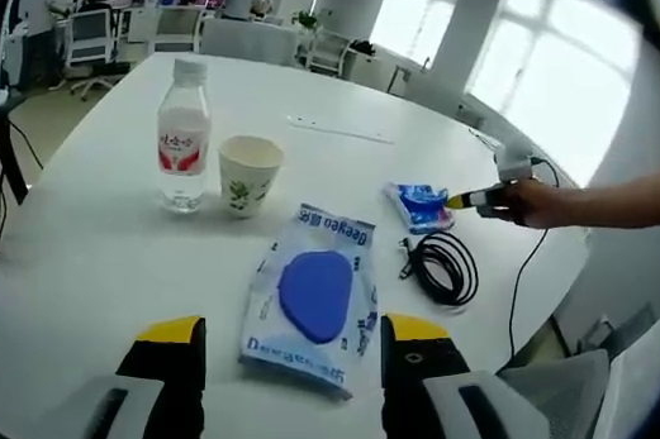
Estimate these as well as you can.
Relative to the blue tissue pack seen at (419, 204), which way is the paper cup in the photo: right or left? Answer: left
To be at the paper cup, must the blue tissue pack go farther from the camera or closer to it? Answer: closer
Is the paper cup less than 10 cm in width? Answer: yes
